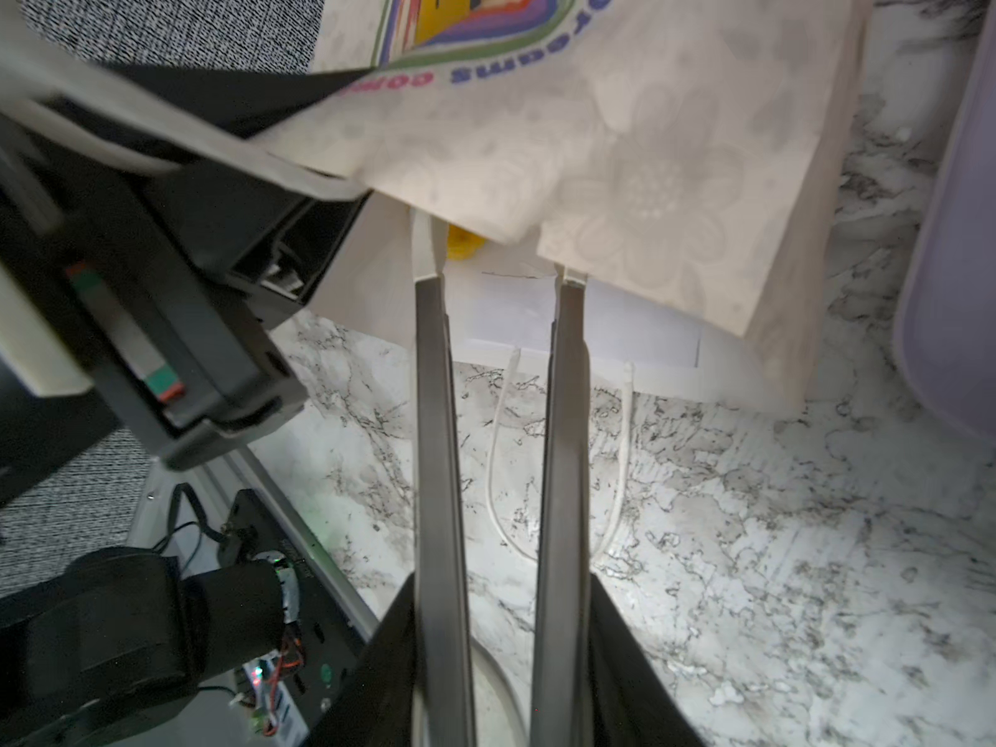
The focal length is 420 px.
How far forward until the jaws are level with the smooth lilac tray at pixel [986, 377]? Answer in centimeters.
5.9 centimeters

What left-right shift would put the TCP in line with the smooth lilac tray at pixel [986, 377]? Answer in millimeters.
Right by 162 millimeters

